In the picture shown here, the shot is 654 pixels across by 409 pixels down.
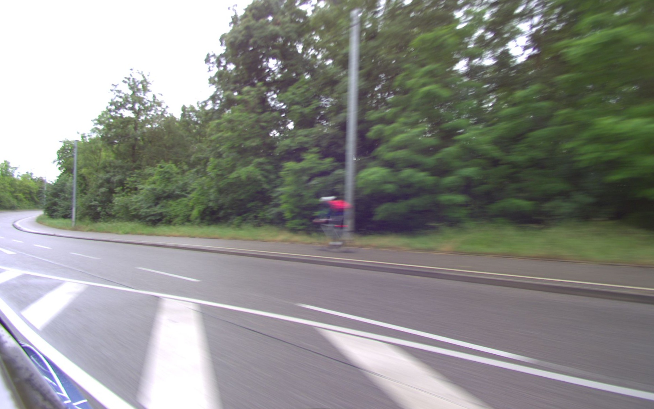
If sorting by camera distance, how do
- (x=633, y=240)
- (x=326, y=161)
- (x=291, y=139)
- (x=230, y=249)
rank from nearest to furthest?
(x=633, y=240) < (x=230, y=249) < (x=326, y=161) < (x=291, y=139)

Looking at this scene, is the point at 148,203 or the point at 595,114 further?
the point at 148,203

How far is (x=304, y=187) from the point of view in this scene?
15.4 m

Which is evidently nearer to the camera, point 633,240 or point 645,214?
point 633,240

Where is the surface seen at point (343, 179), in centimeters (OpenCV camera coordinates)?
(90, -97, 1439)

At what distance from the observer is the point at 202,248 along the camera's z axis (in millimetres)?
13202

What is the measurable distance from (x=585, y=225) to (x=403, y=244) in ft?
16.9

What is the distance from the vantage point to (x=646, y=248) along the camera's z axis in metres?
7.66

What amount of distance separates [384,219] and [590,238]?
19.0 ft

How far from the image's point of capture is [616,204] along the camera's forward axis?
400 inches

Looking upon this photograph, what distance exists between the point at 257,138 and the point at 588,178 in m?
16.0

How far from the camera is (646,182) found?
29.2 ft

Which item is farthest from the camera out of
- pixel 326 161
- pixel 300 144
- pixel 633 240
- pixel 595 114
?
pixel 300 144

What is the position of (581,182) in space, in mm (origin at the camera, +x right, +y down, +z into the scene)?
(8395, -643, 10968)

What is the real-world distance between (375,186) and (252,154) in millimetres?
11682

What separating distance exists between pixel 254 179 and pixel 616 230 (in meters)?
13.8

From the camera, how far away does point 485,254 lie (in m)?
9.08

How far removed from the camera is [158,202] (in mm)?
24743

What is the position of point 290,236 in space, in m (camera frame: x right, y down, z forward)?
(-1.36, 1.37, 14.71)

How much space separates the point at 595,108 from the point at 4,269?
1662 cm

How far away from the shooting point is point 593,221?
34.0 feet

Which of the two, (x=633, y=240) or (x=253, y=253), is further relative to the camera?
(x=253, y=253)

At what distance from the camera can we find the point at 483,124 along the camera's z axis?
11.3m
